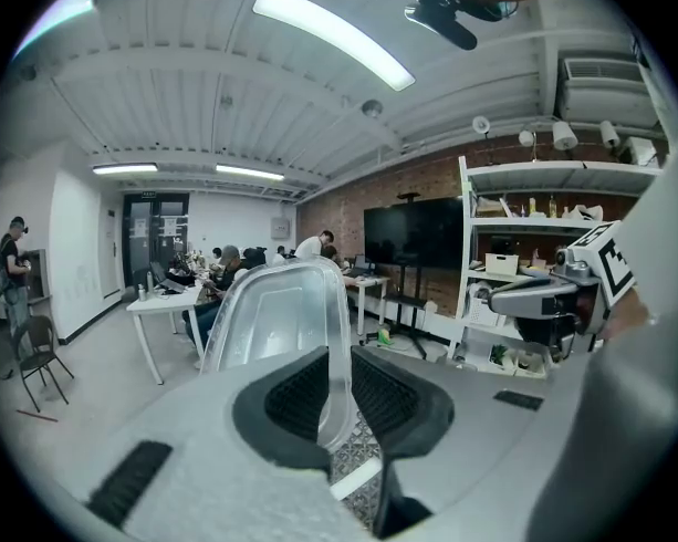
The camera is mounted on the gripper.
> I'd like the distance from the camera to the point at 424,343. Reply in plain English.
6.4 feet or so.
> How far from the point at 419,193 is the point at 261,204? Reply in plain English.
approx 13.9 feet
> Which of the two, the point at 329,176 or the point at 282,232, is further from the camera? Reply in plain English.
The more distant is the point at 282,232.
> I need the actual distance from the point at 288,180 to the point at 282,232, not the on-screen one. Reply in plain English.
approx 5.5 feet
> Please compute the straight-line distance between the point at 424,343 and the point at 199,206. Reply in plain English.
Around 18.1 feet.
